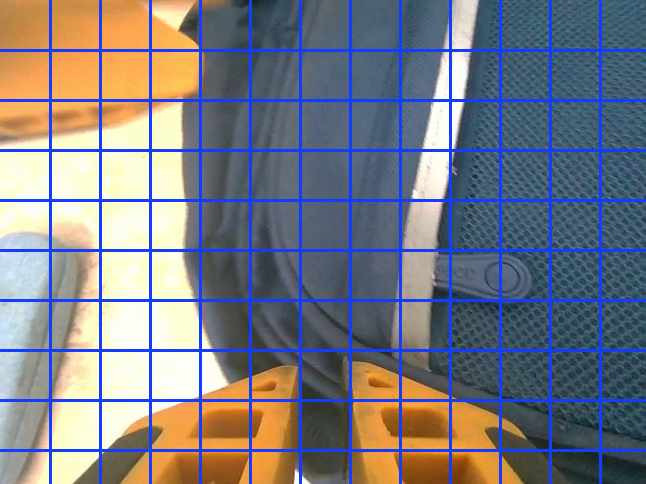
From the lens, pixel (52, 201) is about 29.3 centimetres away.
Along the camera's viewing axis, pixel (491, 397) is 9.6 centimetres out.
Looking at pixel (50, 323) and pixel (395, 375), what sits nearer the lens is pixel (395, 375).
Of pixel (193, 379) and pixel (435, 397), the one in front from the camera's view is pixel (435, 397).
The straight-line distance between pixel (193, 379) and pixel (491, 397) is 16.9 centimetres.
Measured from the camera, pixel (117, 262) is 25.7 centimetres away.
